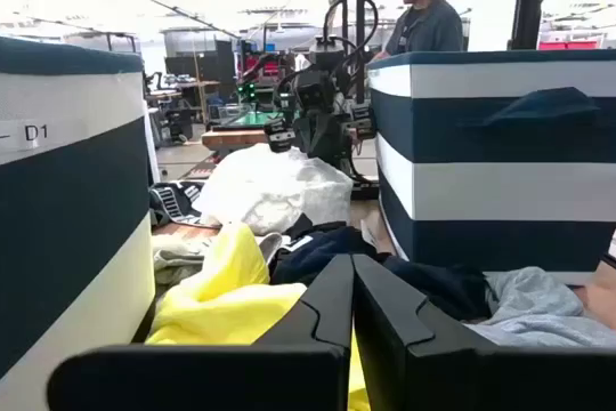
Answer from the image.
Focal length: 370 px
Pick the one farther from the gripper's fingertips: the yellow garment @ (223, 306) or the grey garment @ (537, 320)? Answer: the grey garment
If the robot picked up the yellow garment @ (223, 306), would it need to carry it left or right to reach the dark garment @ (453, 285)? Answer: right
So to get the yellow garment @ (223, 306) to the dark garment @ (453, 285), are we moving it closer to the camera or farther from the camera? Answer: farther
